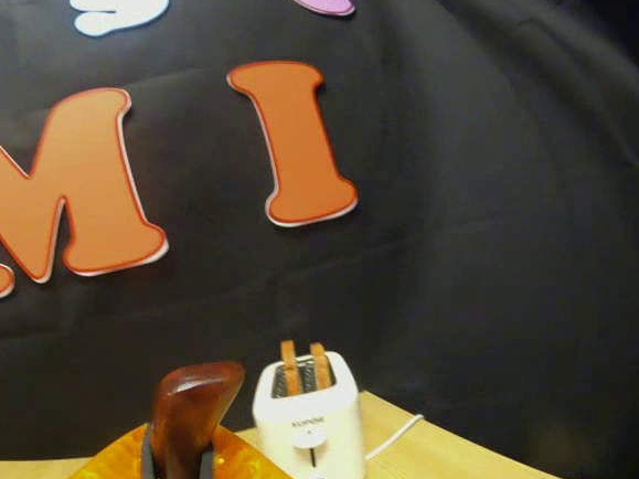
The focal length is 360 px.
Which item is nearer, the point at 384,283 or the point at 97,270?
the point at 97,270

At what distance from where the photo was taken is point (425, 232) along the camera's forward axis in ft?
2.109

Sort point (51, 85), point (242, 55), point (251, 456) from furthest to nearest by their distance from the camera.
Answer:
point (242, 55) > point (51, 85) > point (251, 456)

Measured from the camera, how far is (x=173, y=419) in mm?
87

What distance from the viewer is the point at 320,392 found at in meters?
0.383

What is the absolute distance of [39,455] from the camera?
0.363 meters

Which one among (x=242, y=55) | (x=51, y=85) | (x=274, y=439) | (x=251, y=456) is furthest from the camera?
(x=242, y=55)

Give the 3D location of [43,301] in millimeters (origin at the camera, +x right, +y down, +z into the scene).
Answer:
(-396, 103, 394)

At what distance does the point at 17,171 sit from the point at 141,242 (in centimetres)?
24.6

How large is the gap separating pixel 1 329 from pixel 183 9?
73.6 cm

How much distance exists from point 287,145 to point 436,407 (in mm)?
638

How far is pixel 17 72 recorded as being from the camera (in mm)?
389

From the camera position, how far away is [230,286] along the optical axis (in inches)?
20.12

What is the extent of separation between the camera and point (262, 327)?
1.744 ft

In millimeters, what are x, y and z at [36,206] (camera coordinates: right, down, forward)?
(-404, -66, 395)

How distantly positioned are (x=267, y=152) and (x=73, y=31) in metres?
0.453

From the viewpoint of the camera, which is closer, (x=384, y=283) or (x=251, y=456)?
(x=251, y=456)

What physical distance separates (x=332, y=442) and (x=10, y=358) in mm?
500

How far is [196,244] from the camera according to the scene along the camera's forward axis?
0.492 m

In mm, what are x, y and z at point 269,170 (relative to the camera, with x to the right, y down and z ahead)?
(-72, -121, 542)

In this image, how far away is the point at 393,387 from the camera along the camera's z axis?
2.129 feet

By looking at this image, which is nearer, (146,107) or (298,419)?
(298,419)

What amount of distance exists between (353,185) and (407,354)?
36.3 cm
